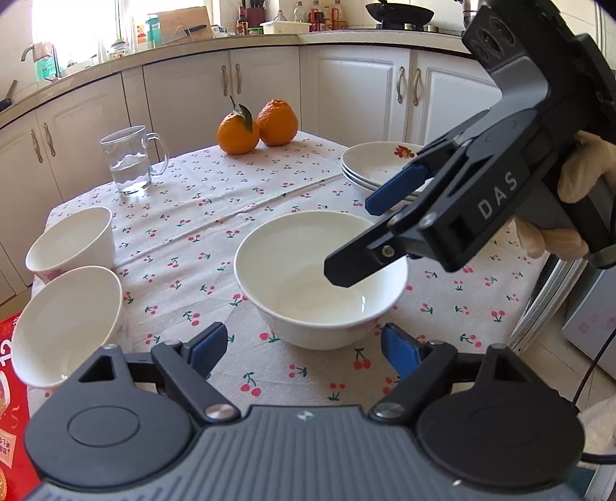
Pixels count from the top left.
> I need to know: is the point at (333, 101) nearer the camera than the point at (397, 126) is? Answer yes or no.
No
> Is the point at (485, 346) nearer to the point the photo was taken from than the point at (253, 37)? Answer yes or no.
Yes
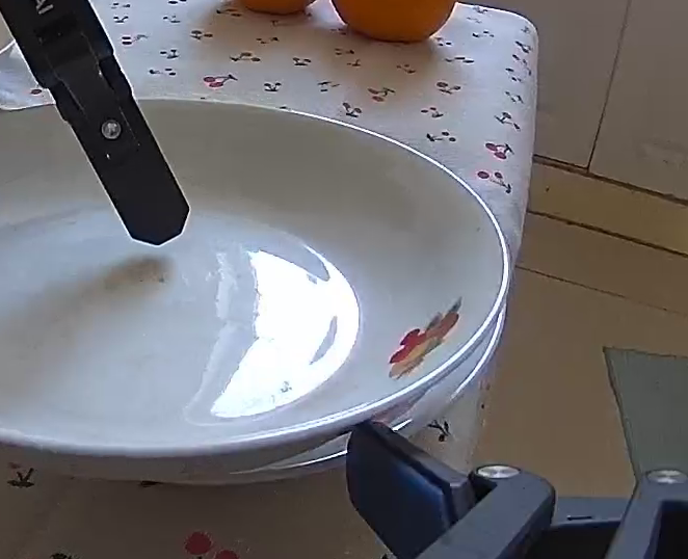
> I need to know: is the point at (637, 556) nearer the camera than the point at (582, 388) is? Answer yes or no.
Yes
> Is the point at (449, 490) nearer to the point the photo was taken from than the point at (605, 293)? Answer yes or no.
Yes
